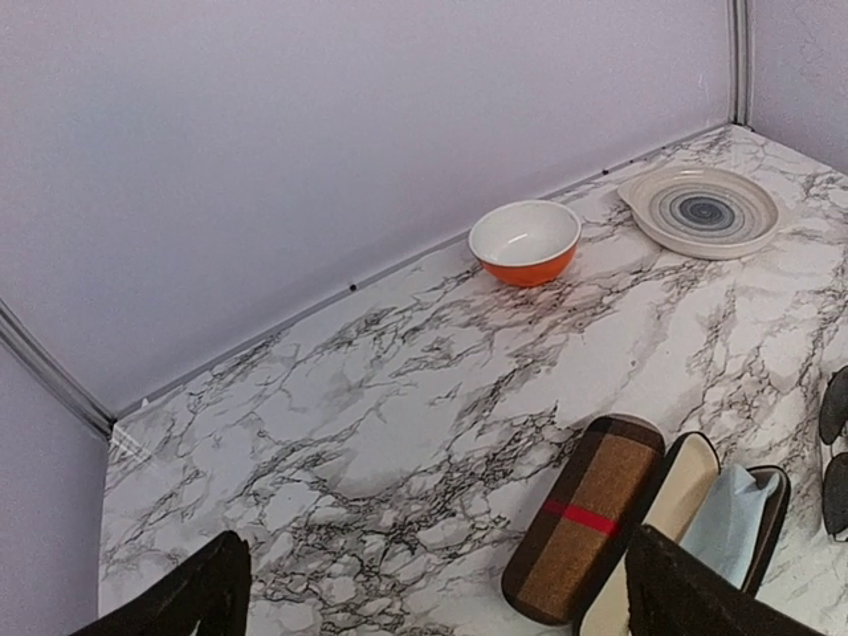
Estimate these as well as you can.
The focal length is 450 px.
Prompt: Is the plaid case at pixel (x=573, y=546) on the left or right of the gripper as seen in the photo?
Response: The plaid case at pixel (x=573, y=546)? right.

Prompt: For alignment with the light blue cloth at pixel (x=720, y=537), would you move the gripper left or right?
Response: Right, I think.

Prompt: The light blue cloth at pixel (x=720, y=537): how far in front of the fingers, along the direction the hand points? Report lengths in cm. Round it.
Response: 8 cm ahead.

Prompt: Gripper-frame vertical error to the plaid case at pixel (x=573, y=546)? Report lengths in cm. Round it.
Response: Move 13 cm down.

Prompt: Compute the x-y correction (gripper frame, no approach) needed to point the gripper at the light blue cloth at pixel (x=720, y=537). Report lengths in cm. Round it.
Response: It's 17 cm right and 12 cm down.

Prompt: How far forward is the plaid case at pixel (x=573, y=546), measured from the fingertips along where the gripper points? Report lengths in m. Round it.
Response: 0.10 m ahead.

